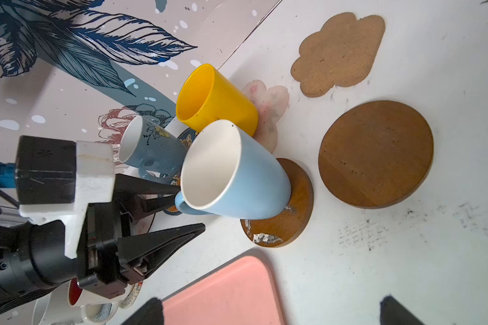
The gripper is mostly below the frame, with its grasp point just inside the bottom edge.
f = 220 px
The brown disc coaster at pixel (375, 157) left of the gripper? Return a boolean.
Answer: False
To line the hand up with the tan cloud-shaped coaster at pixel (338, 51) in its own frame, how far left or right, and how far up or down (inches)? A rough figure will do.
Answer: right 3 / up 4
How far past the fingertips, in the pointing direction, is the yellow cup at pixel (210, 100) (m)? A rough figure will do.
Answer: 0.22
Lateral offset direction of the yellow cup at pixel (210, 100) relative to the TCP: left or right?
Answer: left
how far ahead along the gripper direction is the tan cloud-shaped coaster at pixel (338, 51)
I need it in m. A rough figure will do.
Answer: 0.27
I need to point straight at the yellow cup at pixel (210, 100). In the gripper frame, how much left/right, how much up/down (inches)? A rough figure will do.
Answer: left 3 / up 2
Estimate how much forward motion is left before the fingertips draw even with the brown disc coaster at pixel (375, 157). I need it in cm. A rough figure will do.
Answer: 15
